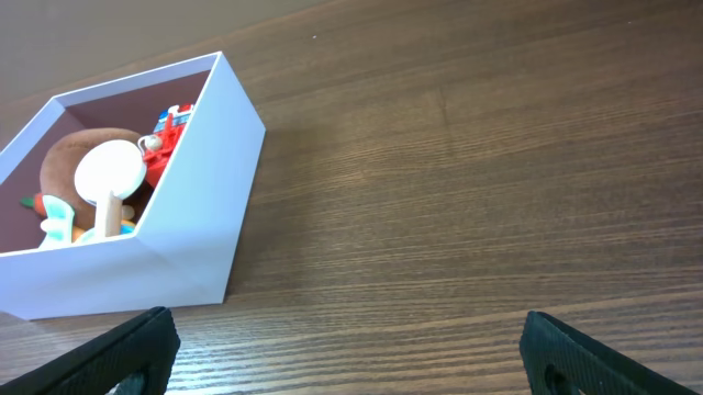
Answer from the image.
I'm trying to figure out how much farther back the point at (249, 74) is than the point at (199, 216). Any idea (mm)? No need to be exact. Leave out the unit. 227
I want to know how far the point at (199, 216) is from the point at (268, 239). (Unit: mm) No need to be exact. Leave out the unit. 60
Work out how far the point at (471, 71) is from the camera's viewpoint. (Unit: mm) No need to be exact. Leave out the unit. 344
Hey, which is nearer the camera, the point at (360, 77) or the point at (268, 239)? point at (268, 239)
